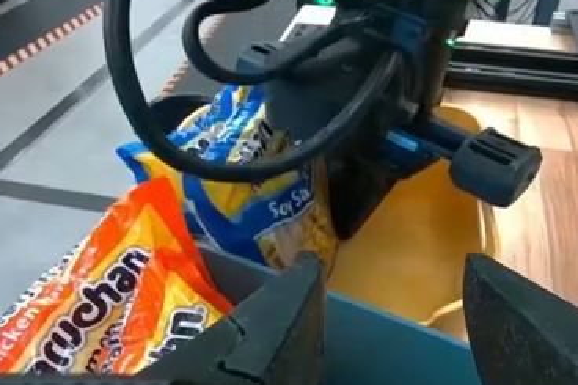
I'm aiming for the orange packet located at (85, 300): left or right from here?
left
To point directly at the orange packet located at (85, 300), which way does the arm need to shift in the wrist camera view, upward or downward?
down
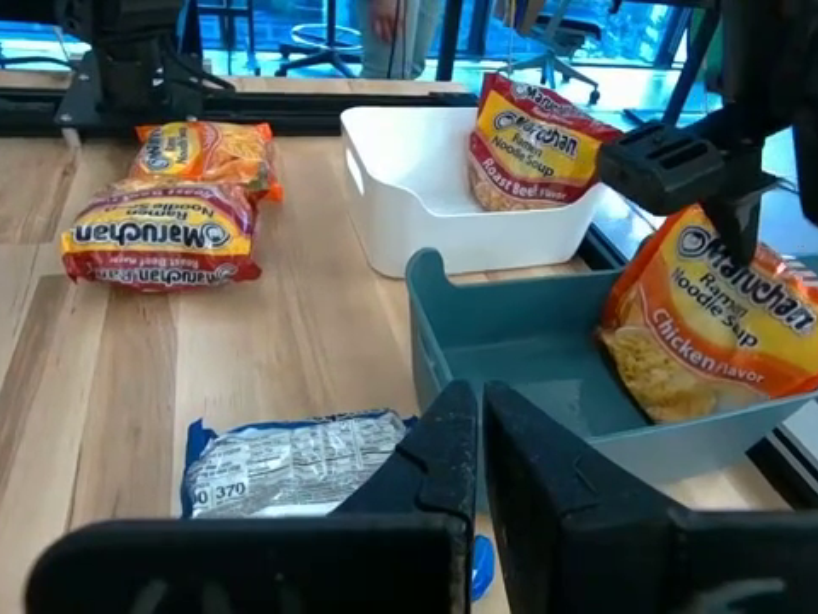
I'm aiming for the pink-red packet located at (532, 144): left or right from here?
right
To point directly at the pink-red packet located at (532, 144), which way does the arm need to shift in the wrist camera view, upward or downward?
up
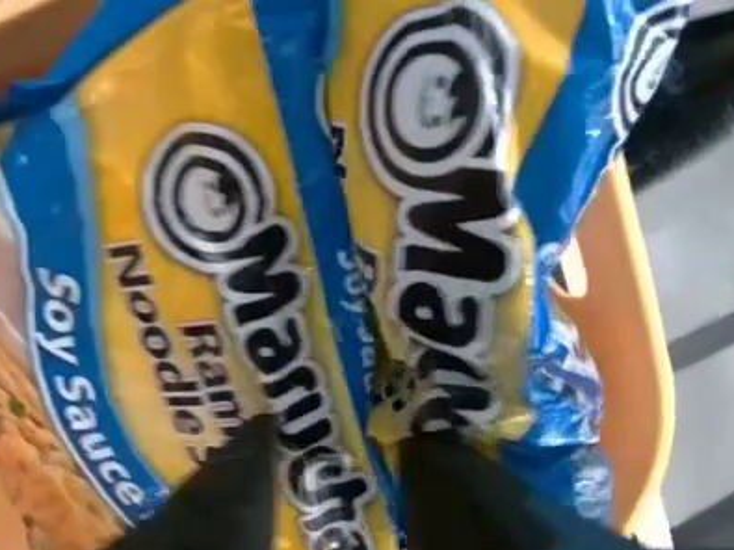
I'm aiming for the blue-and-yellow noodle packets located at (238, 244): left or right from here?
left
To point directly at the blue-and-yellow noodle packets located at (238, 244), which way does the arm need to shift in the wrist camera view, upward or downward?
up
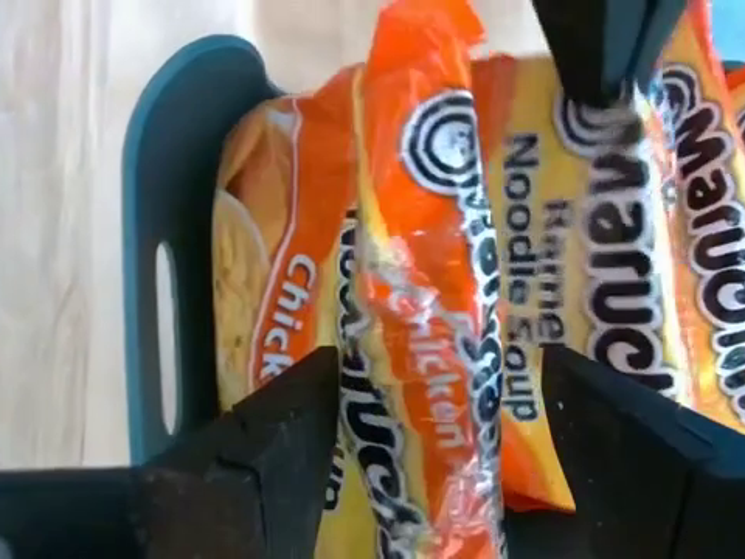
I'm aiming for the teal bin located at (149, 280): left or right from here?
left
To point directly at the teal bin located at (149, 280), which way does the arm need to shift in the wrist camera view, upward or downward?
up
